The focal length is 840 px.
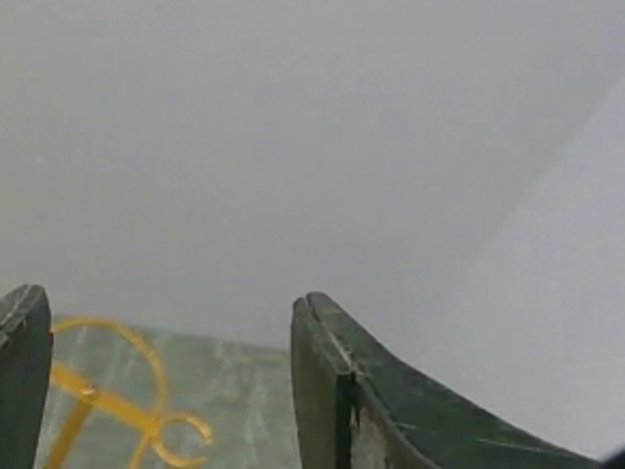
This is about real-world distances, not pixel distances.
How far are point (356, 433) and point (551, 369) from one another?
77.0 centimetres

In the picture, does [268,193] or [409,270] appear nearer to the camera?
[268,193]

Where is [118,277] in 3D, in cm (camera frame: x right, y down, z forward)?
(-20.9, 4.6, 89.2)

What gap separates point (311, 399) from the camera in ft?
0.401

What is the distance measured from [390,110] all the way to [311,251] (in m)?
0.195

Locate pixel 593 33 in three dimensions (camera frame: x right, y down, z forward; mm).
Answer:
(249, -180, 781)

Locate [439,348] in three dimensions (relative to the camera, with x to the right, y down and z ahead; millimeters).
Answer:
(141, 128, 984)

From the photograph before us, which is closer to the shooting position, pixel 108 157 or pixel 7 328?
pixel 7 328

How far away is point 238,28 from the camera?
0.704 meters

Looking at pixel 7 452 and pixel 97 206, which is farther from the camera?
pixel 97 206

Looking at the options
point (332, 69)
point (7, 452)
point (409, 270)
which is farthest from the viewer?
point (409, 270)

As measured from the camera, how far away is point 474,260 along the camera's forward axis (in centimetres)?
96.6

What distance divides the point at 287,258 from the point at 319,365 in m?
0.809

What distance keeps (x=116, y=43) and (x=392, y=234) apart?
0.375 m

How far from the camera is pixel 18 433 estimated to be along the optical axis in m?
0.122

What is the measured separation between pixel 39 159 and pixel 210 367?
0.329 metres

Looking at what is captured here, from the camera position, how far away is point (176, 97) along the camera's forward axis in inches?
29.14

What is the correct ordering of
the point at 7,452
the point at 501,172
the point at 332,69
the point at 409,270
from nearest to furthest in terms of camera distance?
the point at 7,452 < the point at 332,69 < the point at 501,172 < the point at 409,270

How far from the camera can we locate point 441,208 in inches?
35.70

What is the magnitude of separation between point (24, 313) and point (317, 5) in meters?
0.614

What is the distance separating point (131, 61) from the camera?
705mm

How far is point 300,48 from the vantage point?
0.730m

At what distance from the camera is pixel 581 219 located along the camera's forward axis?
82.6 cm
